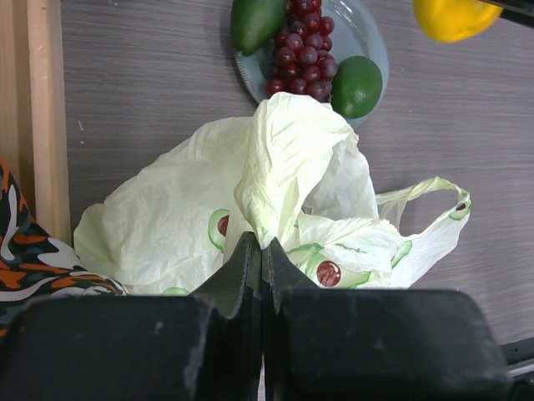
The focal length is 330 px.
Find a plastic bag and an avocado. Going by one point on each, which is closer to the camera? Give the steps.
Plastic bag: at (282, 173), depth ≈ 14.5 cm
Avocado: at (256, 20), depth ≈ 34.4 cm
Compare the depths: 14.5 < 34.4
Closer to the camera: plastic bag
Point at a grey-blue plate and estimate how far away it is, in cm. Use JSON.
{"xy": [356, 37], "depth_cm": 45.2}
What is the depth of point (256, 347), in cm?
8.6
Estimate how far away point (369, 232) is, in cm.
24.4
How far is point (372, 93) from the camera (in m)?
0.39
